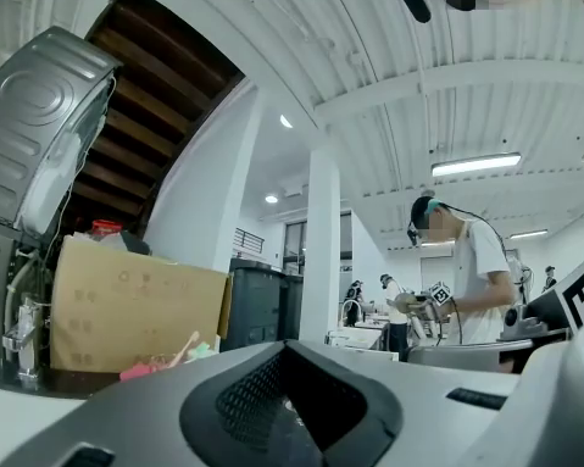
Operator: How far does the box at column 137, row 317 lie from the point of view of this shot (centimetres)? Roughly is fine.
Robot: approximately 37 cm
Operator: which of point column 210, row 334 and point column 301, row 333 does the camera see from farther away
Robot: point column 301, row 333
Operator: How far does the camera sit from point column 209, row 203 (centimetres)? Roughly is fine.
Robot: approximately 102 cm
